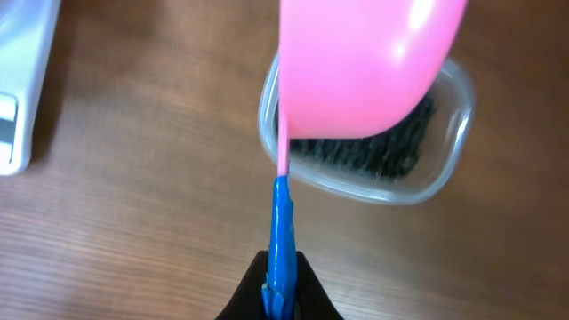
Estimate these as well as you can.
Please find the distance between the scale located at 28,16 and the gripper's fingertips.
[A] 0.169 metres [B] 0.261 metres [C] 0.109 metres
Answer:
B
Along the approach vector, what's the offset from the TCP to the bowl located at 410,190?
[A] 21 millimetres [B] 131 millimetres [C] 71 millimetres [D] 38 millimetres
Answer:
B
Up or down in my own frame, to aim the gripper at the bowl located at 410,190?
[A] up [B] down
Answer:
B
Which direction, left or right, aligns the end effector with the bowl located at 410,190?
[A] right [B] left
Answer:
A
